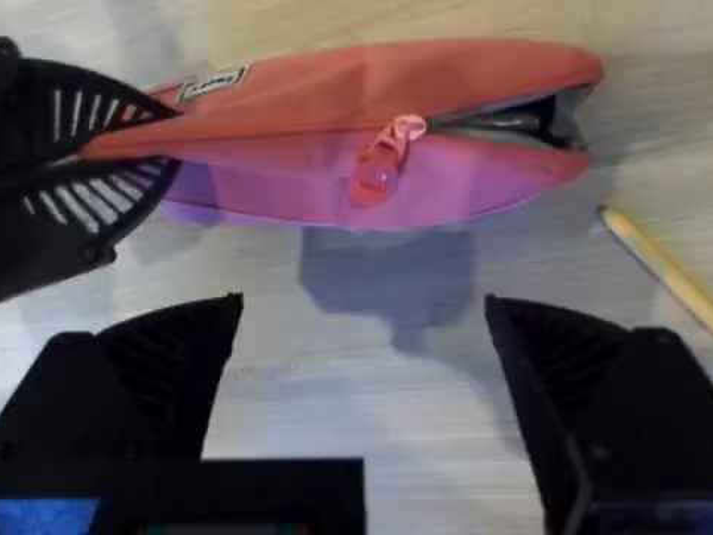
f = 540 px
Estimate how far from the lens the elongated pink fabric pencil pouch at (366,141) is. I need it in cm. 21.2
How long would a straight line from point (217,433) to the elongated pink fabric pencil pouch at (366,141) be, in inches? 9.5
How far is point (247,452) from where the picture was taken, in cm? 36.2
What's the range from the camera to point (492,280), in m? 0.301
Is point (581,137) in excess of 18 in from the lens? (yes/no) No
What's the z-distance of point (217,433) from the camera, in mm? 363
